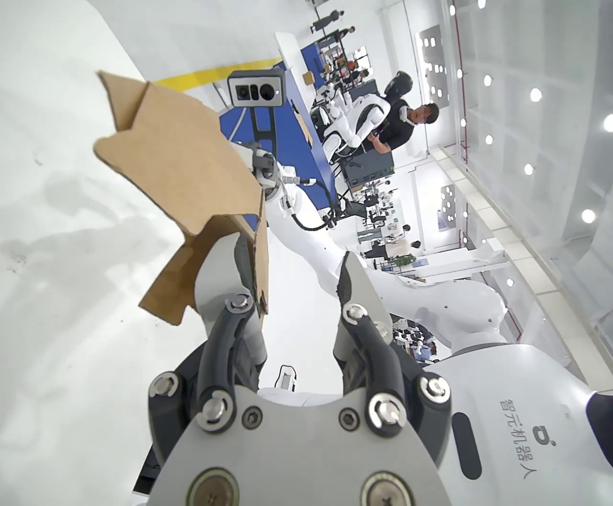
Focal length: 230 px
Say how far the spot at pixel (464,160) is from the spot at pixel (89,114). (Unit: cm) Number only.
866.2

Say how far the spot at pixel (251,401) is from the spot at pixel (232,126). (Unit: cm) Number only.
119.4

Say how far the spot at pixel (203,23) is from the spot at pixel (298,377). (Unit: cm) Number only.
332.6

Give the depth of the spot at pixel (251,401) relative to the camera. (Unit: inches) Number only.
2.5

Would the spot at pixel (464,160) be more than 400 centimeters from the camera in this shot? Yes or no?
Yes

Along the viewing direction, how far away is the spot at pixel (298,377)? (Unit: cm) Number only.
210.3

